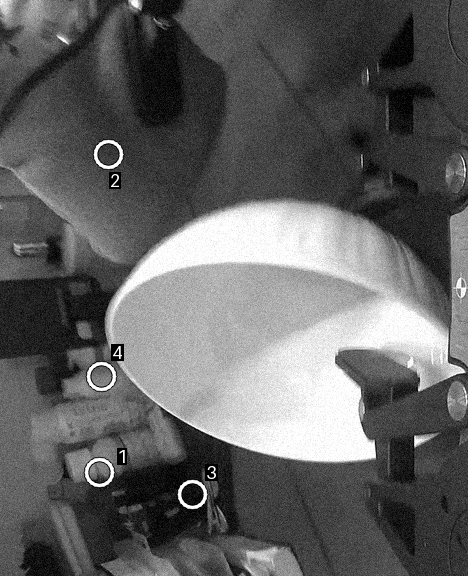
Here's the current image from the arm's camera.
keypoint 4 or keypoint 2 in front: keypoint 2
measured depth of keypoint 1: 312 millimeters
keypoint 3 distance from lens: 277 millimeters
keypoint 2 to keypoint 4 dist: 256 millimeters
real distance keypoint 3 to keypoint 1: 98 millimeters
